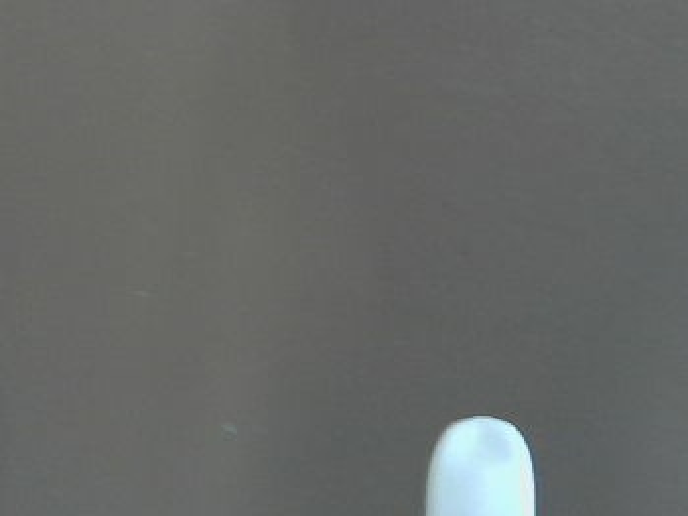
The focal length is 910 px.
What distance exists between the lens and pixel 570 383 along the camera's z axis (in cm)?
29.8

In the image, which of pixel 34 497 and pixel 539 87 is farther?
pixel 34 497

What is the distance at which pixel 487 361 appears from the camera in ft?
1.000

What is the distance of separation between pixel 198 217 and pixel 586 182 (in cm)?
13.7

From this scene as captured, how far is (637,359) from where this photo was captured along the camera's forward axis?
293mm

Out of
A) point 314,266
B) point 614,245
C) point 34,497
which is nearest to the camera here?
point 614,245

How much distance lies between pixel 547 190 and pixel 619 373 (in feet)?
0.211

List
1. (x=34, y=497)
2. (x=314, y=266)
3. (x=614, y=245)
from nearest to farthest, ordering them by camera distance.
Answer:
(x=614, y=245), (x=314, y=266), (x=34, y=497)

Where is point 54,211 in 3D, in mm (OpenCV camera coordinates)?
(-107, -17, 344)

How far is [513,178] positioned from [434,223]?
3.1cm

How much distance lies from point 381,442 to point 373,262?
0.061m

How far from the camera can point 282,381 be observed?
1.056 ft

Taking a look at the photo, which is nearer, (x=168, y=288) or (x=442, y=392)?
(x=442, y=392)

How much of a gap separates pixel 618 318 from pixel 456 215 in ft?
0.207

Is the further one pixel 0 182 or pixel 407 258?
pixel 0 182

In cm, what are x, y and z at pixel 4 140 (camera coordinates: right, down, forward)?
(-12.7, -4.4, 34.9)

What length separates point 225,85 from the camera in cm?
32.9

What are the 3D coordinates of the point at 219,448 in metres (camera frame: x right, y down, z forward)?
(-0.043, 0.066, 0.327)

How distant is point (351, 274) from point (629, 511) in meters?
0.119

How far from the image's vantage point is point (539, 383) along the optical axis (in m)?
0.301

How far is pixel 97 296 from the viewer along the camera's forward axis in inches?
13.34

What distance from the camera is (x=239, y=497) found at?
0.325m

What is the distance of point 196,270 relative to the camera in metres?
0.330
